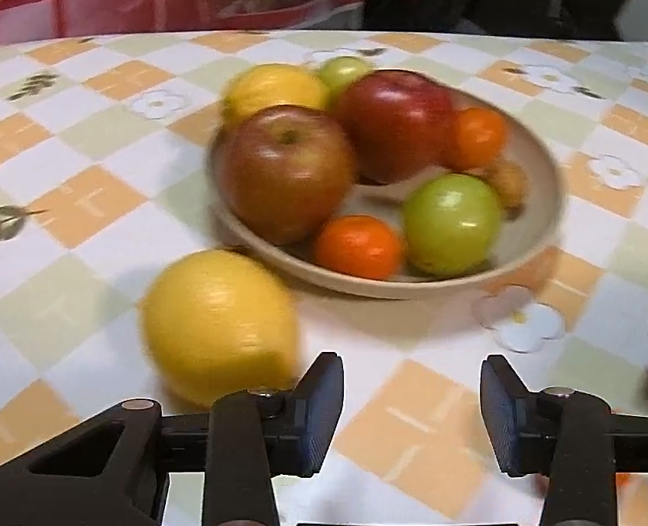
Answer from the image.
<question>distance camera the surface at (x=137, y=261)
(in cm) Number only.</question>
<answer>27.4</answer>
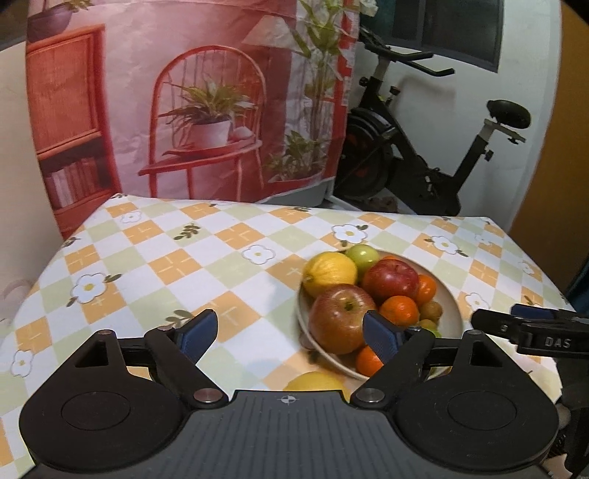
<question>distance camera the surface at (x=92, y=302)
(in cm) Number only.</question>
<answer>27.0</answer>
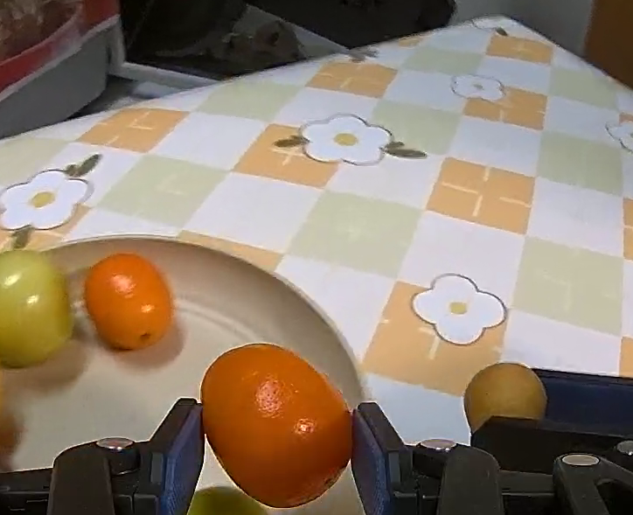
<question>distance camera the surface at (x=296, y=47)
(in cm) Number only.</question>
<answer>135.9</answer>
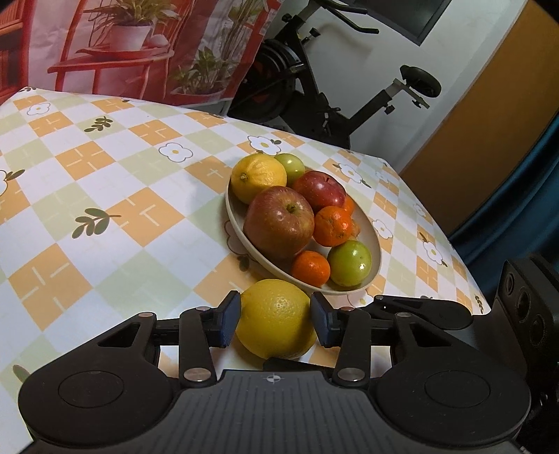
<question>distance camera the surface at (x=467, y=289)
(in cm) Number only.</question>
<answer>40.9</answer>
